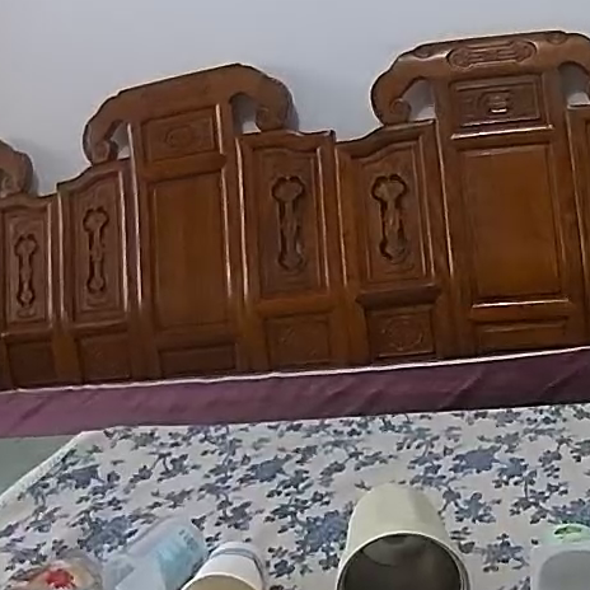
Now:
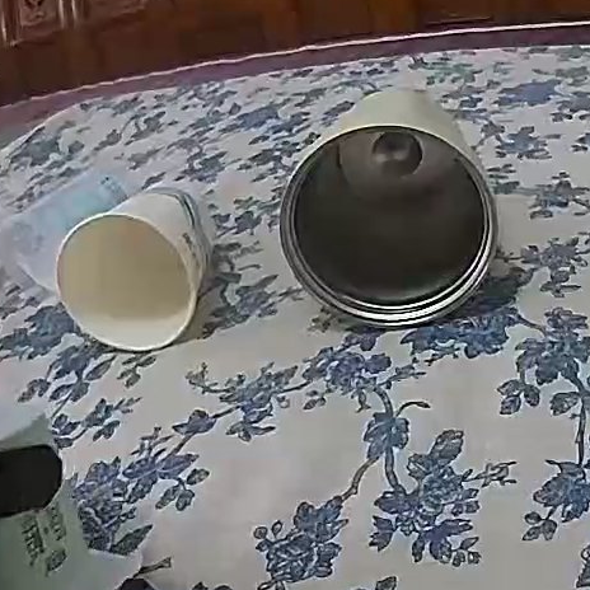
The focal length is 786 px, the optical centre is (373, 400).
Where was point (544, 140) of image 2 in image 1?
[490, 505]
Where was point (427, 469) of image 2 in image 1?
out of view
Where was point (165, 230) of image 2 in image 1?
[255, 586]
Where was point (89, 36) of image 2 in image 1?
[74, 339]
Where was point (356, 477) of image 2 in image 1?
out of view
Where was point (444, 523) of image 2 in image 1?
out of view
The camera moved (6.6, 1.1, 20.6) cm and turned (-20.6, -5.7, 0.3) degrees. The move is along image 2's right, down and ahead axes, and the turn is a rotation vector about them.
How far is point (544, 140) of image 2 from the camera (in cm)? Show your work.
Match in image 1: (490, 505)
Lens distortion: too large to triangulate
Depth by eye ≈ 48.6 cm
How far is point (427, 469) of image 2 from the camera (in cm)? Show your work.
Match in image 1: out of view, so can't triangulate
Depth by eye ≈ 27.2 cm
